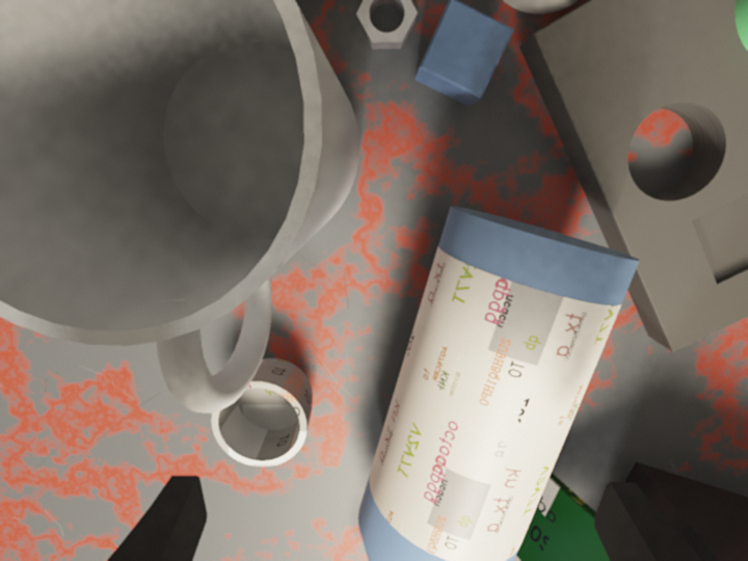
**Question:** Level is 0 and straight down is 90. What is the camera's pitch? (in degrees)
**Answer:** 76°

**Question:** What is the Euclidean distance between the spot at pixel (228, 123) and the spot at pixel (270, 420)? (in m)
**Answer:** 0.133m

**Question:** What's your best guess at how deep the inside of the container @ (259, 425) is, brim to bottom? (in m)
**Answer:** 0.022m

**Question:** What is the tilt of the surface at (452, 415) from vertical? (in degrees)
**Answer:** 58°

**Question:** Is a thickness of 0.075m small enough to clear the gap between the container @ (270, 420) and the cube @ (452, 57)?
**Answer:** Yes

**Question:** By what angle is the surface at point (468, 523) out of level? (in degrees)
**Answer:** 3°

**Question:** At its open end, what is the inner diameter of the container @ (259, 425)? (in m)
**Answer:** 0.035m

